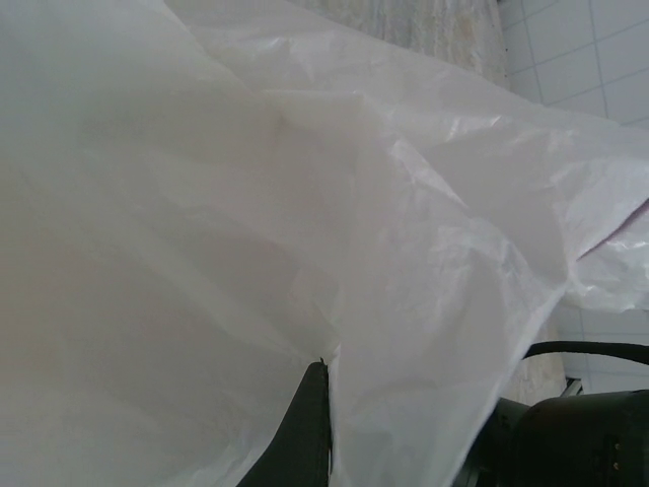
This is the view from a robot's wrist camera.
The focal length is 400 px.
> Of point (x=528, y=32) and point (x=97, y=274), is the latter farther from the camera? Answer yes or no.
no
> Camera distance of point (x=129, y=440)?
Point (x=129, y=440) sits 21.2 cm from the camera.
> Is point (x=518, y=425) or is point (x=139, y=409) the farther one from the camera?
Measured from the camera, the farther of point (x=518, y=425) and point (x=139, y=409) is point (x=139, y=409).
